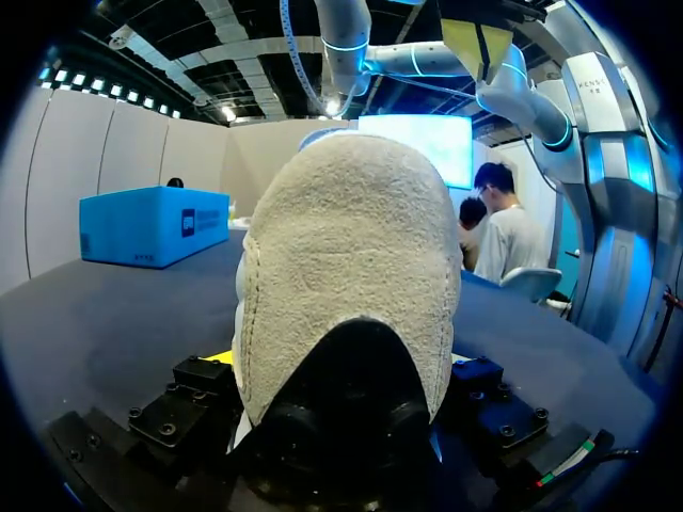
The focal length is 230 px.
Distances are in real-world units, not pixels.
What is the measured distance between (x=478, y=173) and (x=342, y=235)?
122.0cm

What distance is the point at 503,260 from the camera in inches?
27.68

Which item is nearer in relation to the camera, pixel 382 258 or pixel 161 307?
pixel 382 258

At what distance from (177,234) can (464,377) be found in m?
0.46

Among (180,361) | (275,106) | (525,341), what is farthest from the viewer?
(275,106)

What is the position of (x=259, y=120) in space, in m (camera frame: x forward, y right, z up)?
(4.398, -1.909, 3.380)

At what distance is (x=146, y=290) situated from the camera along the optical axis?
0.21 m

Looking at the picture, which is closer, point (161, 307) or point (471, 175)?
point (161, 307)

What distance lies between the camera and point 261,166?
228.7 cm

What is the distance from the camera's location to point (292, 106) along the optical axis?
4.18m

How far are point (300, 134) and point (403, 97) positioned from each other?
2.89 metres

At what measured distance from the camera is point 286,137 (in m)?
2.18

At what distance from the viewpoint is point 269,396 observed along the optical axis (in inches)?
2.40

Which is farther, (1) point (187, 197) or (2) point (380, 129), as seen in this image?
(2) point (380, 129)

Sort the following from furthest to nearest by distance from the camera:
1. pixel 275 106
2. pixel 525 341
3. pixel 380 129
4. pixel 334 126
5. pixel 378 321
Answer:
pixel 275 106 > pixel 334 126 > pixel 380 129 > pixel 525 341 > pixel 378 321

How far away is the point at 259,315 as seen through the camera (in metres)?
0.07

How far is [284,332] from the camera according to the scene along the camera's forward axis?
6.5 cm

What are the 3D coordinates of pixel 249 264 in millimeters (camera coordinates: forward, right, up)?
(72, -30, -1)

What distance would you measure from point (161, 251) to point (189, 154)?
2408 millimetres

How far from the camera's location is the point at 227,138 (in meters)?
2.24

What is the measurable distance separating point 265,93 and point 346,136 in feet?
17.17

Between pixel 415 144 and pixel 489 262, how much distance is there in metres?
1.34

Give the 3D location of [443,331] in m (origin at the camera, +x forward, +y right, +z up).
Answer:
(0.070, 0.036, -0.024)
